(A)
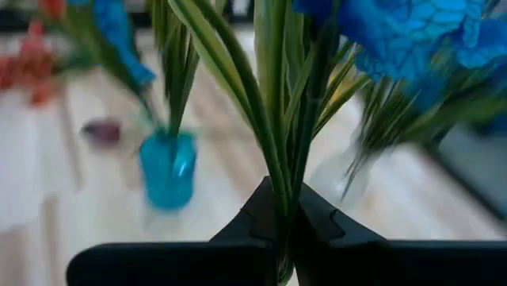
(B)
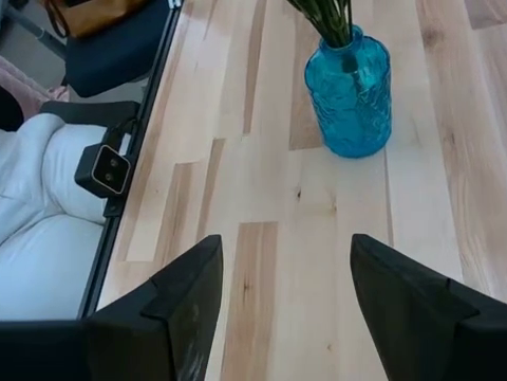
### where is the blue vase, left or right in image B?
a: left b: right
b

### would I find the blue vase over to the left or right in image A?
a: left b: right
a

